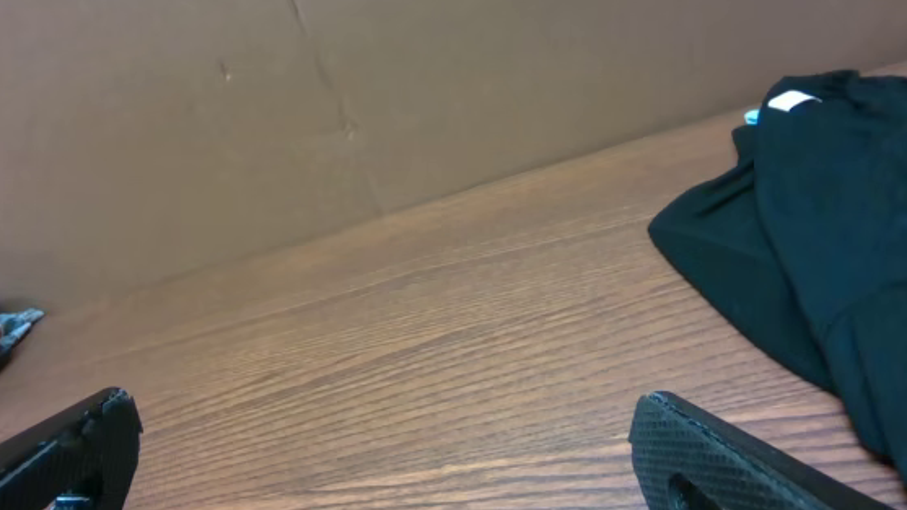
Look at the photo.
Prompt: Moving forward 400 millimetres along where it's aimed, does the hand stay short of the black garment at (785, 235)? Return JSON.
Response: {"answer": false}

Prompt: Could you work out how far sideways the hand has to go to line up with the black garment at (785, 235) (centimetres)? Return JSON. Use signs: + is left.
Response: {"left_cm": -26.6}

